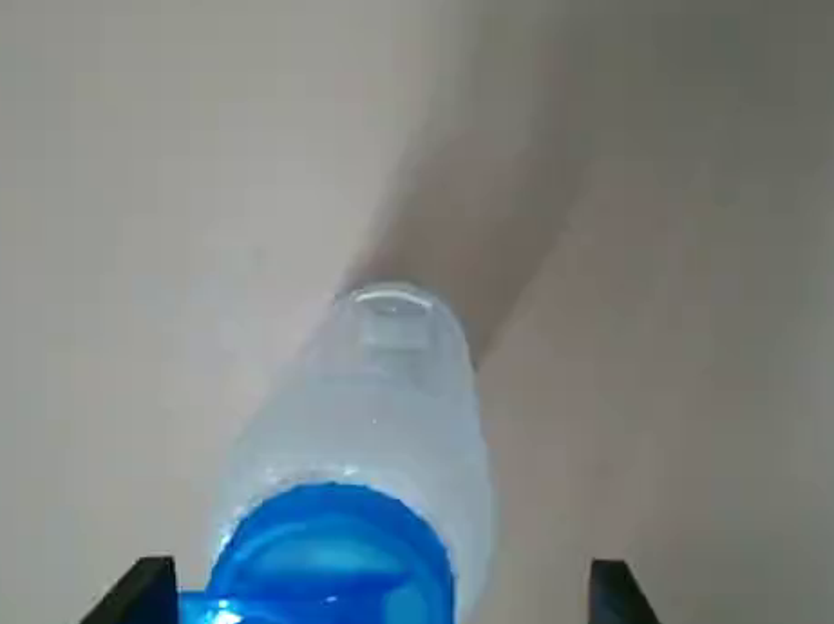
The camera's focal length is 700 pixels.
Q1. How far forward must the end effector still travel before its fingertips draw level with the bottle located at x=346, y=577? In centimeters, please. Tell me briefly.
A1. Around 0.7 cm to go.

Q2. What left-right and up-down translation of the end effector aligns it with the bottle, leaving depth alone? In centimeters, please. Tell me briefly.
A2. Shift 1.0 cm left and 0.5 cm down.

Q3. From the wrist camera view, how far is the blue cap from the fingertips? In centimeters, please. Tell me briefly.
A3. Something like 2.1 cm.

